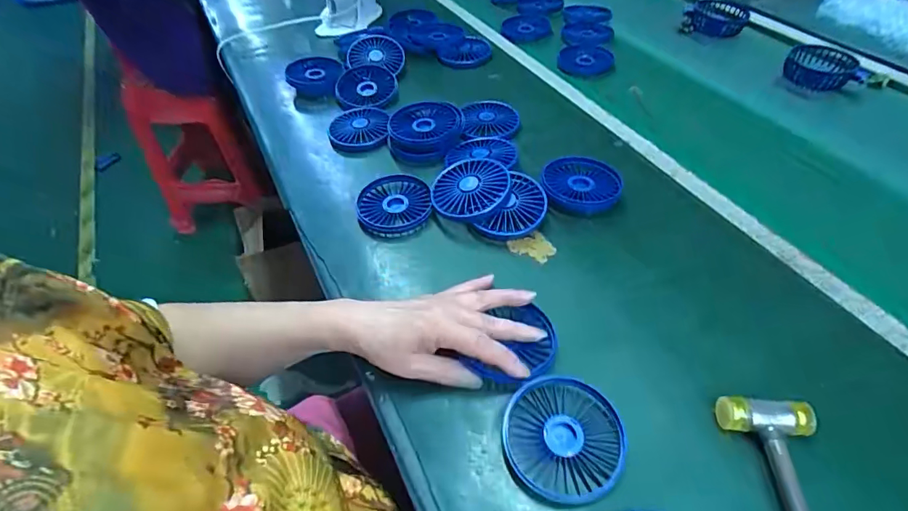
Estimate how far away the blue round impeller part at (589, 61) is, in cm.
75.6
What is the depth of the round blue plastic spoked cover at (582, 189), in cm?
52.2
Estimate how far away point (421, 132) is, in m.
0.564
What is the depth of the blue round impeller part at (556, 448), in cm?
34.5
